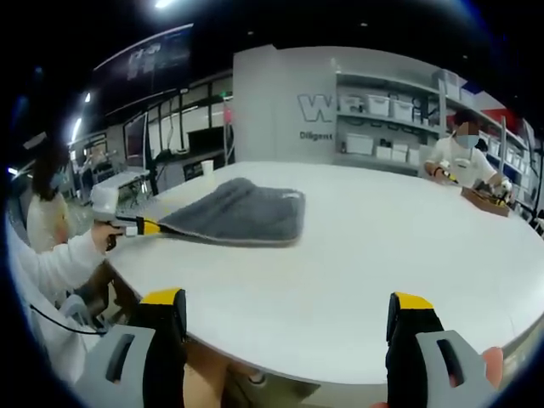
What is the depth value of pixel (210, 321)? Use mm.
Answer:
197 mm.
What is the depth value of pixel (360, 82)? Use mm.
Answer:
1865 mm.
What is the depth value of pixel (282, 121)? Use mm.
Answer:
2640 mm.
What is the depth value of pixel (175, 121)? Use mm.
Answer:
3560 mm.
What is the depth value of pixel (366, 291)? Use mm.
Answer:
239 mm.
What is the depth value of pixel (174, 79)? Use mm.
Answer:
468 mm.
